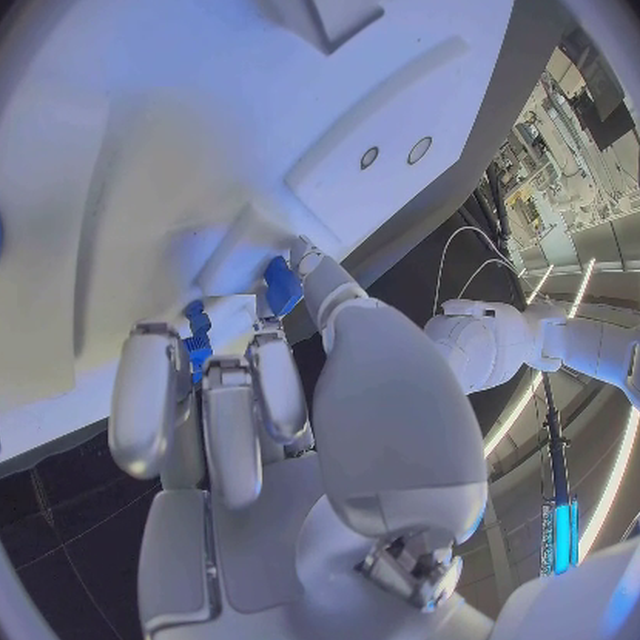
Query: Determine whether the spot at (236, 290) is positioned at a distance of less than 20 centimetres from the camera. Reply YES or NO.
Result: YES.
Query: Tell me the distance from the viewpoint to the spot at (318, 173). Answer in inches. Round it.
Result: 4 inches.
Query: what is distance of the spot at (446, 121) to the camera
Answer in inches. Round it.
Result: 4 inches.
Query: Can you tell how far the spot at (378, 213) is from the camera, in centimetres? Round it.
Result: 18 centimetres.
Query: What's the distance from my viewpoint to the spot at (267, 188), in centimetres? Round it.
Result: 9 centimetres.
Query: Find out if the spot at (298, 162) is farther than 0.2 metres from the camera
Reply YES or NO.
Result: NO.
